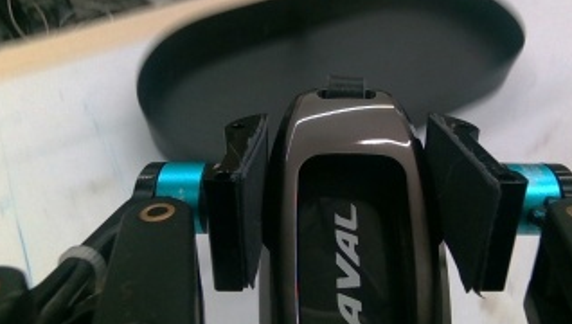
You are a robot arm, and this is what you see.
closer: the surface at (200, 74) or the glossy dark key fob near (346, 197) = the glossy dark key fob near (346, 197)
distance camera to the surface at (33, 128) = 10 in
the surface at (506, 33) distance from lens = 12 in
